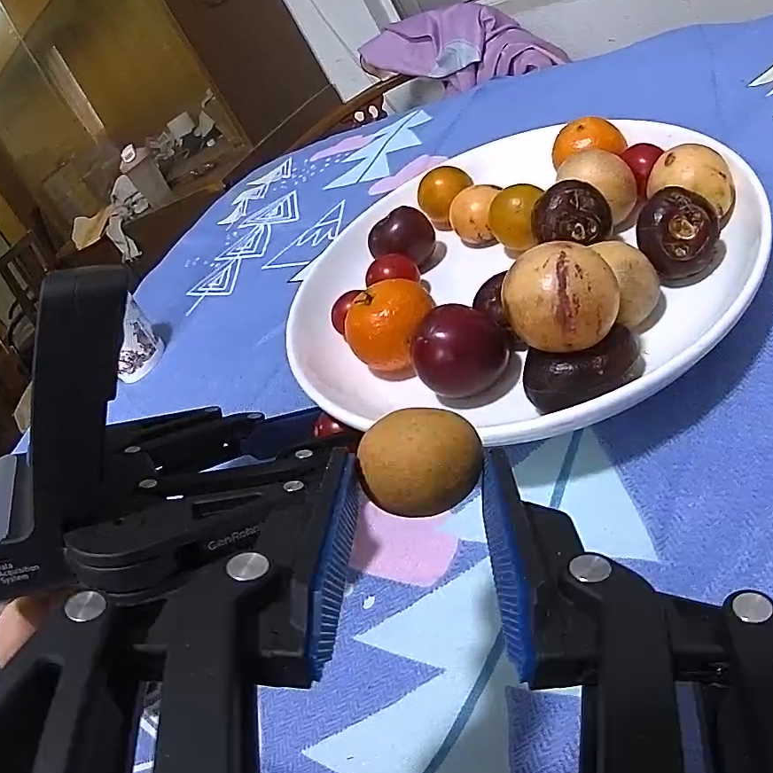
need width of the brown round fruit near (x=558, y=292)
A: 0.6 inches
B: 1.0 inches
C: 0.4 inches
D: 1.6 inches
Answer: D
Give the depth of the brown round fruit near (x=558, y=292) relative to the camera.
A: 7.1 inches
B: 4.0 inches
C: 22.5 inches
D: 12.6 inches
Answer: A
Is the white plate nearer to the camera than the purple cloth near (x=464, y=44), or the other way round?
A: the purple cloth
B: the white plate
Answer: B
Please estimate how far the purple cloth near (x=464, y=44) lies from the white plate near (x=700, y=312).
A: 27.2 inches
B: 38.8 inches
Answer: B
